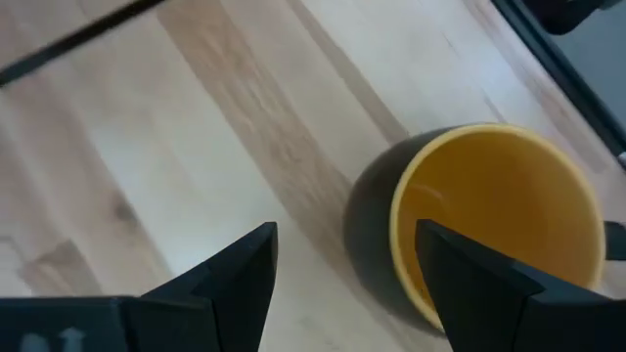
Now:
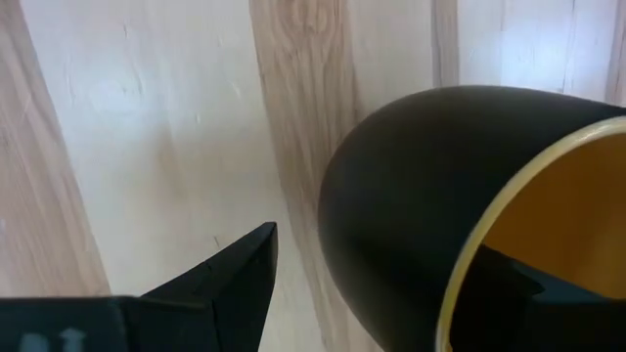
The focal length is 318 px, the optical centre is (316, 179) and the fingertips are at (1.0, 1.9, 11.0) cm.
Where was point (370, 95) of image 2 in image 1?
[348, 171]
